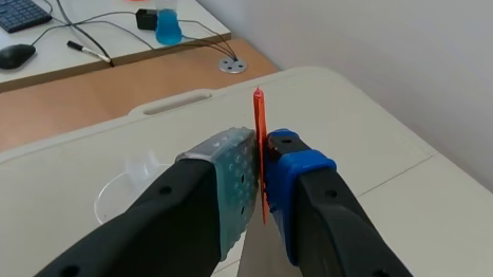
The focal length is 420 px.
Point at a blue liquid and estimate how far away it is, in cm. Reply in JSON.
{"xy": [169, 33], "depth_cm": 110.3}
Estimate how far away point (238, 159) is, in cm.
11.7
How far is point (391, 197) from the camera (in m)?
0.519
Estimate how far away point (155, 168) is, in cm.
40.1
